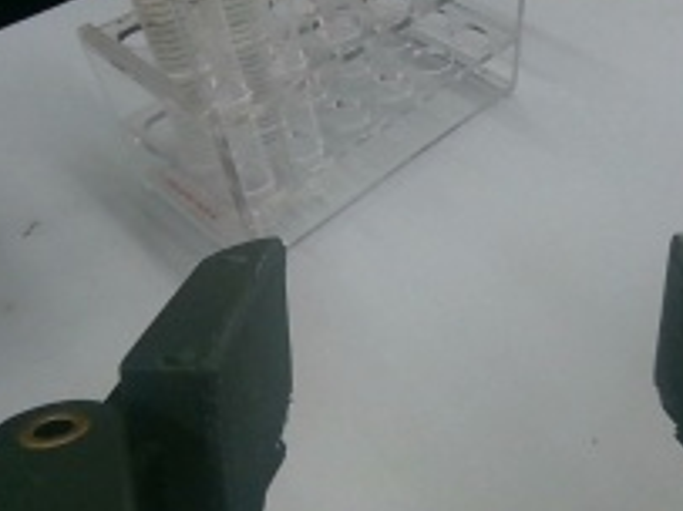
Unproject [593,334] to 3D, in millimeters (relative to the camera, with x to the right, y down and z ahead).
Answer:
(88, 27, 245)

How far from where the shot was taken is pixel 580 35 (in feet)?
1.198

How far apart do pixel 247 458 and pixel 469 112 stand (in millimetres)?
269

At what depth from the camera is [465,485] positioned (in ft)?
0.704

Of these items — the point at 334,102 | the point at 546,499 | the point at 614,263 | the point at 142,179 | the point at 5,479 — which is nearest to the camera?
the point at 5,479

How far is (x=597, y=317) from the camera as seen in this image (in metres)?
0.249

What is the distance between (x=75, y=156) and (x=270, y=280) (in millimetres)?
267

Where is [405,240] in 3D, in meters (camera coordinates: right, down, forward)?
(0.026, -0.006, 0.284)

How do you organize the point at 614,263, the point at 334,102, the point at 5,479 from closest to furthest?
the point at 5,479, the point at 614,263, the point at 334,102

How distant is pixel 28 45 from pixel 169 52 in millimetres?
197

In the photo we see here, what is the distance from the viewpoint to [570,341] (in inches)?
9.62

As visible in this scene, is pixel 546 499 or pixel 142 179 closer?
pixel 546 499

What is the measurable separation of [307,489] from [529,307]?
10.0cm

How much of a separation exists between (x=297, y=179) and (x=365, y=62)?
0.064 metres

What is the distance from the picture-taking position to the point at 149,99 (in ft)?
0.893

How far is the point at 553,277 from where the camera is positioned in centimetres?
26.4

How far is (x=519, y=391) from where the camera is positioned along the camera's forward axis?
0.234 m

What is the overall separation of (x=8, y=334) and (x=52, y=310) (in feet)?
0.054

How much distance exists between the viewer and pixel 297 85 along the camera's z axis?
248 millimetres

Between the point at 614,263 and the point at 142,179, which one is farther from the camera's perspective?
the point at 142,179

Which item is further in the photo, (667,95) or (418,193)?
(667,95)

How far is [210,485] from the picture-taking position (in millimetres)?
76

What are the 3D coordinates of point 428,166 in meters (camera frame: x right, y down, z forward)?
(0.038, -0.037, 0.310)
